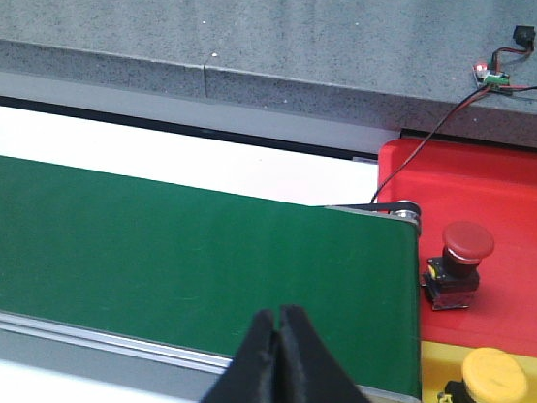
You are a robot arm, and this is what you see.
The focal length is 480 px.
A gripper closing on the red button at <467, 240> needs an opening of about 1.5 inches.
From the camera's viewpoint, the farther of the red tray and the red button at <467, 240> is the red tray.
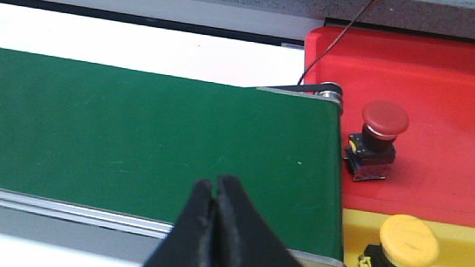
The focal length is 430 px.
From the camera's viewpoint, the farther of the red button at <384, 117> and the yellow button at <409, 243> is the red button.
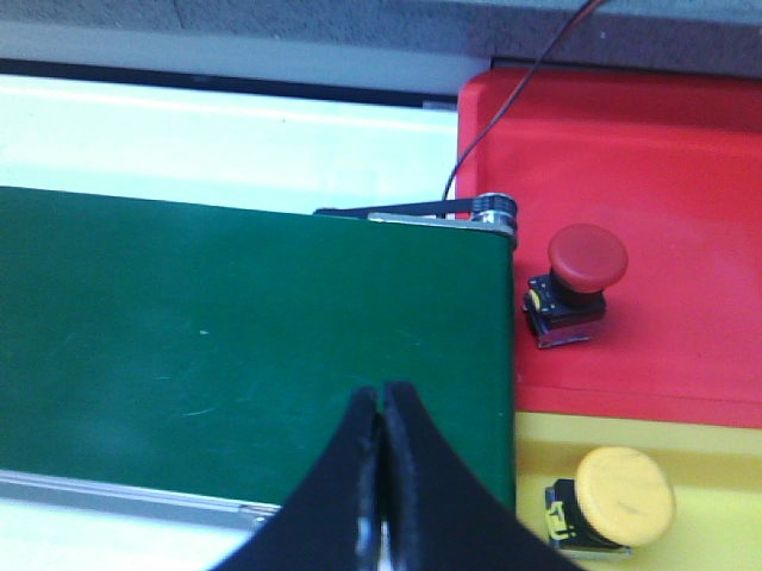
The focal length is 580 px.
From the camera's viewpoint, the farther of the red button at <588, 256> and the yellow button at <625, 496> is the red button.
